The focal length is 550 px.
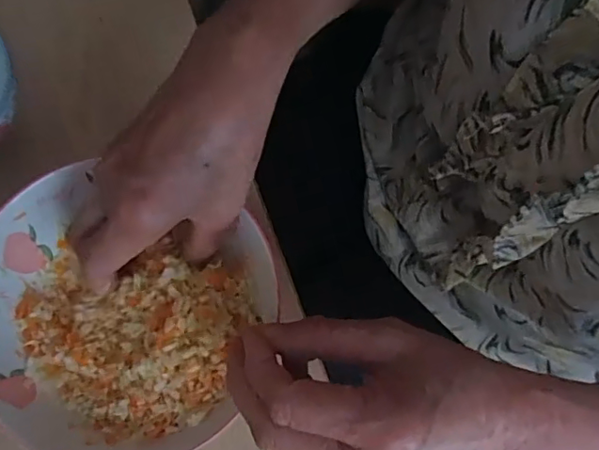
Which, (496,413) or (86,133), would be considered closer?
(496,413)

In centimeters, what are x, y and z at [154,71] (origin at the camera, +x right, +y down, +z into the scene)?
(-11.0, -11.5, 41.9)

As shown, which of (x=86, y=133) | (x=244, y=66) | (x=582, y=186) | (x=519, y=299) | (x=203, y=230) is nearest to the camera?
(x=582, y=186)

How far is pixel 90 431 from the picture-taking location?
0.299 meters

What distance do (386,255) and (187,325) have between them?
170mm

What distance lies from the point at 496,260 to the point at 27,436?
0.884 feet

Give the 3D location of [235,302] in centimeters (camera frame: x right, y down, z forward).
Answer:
(-3.8, 4.6, 32.2)

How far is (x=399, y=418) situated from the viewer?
0.760ft

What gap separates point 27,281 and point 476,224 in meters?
0.290

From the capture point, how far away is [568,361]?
15.41 inches

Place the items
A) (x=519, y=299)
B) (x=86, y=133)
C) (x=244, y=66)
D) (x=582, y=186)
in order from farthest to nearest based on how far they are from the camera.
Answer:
(x=86, y=133) → (x=519, y=299) → (x=244, y=66) → (x=582, y=186)

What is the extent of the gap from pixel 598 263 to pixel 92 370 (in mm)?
270

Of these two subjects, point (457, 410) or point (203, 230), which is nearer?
point (457, 410)

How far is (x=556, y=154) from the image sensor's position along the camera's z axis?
267 millimetres

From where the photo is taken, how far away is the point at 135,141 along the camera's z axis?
0.863 feet

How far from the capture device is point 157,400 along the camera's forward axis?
299mm

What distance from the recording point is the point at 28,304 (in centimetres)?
32.9

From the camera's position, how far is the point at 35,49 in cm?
41.2

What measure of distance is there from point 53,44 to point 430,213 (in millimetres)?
306

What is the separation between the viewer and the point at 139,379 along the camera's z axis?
11.98 inches

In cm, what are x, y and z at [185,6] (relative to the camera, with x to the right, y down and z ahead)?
(-8.5, -16.1, 41.7)

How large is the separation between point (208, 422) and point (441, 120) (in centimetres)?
22.1

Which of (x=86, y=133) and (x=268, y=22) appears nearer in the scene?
(x=268, y=22)
